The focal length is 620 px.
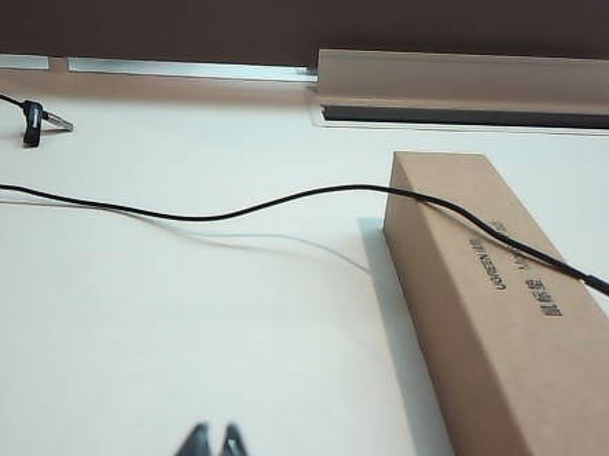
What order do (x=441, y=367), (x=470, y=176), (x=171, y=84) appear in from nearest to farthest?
1. (x=441, y=367)
2. (x=470, y=176)
3. (x=171, y=84)

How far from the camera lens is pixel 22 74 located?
754mm

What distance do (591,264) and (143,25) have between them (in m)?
0.56

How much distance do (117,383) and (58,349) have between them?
0.04m

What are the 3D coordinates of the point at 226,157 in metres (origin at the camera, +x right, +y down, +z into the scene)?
(-0.074, -0.067, 0.582)

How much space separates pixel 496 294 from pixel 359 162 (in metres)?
0.31

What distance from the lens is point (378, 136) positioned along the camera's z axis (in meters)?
0.66

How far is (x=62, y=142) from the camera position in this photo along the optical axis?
1.916ft

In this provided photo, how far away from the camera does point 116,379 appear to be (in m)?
0.33

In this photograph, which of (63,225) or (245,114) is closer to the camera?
(63,225)

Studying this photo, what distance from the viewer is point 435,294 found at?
338 millimetres

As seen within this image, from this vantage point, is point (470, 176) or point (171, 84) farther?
point (171, 84)

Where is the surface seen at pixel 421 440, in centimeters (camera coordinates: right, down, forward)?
(5.6, 10.2, 31.0)

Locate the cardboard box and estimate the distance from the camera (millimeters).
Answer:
(539, 348), 272 millimeters

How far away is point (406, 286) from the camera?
403 millimetres

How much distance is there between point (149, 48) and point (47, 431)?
574 millimetres

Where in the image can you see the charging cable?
[169, 216]

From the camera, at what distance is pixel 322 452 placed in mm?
298

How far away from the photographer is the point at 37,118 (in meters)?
0.58
